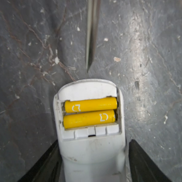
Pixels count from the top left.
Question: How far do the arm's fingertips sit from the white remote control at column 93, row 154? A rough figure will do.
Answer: About 1 cm

